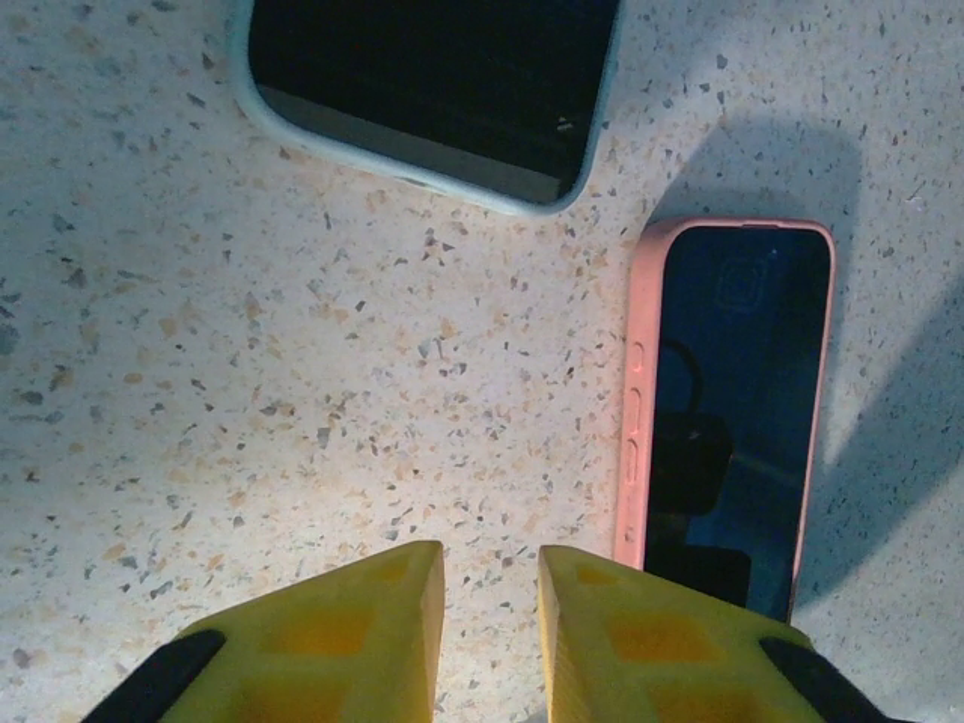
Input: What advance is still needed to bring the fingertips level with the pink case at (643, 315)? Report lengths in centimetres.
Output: 7.1cm
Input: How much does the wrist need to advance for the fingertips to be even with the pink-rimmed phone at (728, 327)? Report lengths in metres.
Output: 0.079m
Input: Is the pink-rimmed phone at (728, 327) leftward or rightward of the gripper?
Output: right
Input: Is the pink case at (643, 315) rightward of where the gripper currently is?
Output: yes
